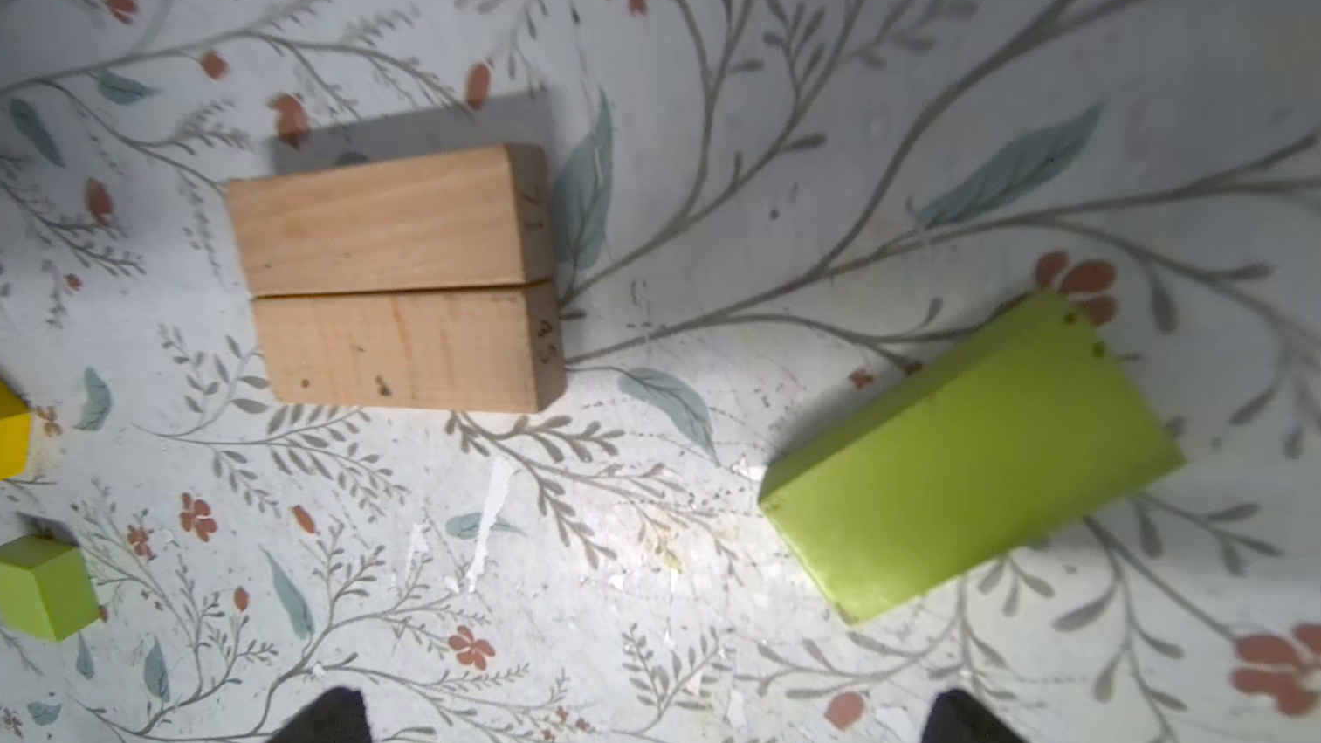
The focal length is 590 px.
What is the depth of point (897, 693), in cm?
13.1
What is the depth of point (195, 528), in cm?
19.6
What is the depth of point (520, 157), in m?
0.114
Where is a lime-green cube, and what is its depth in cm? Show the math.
Position in the image: (34, 571)
Opposite edges: (24, 537), (59, 640)
Apparent size = √((59 - 24)² + (640 - 537)²) = 109 px
Physical size ≈ 3.9 cm
Distance from the camera = focal length × physical size / apparent size = 590 × 3.9 / 109 = 21.1 cm
